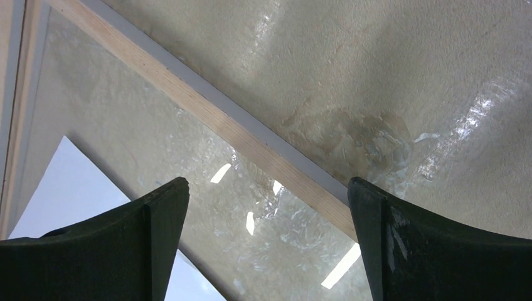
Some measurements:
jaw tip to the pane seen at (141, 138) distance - 5 inches
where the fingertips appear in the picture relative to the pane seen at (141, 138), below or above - below
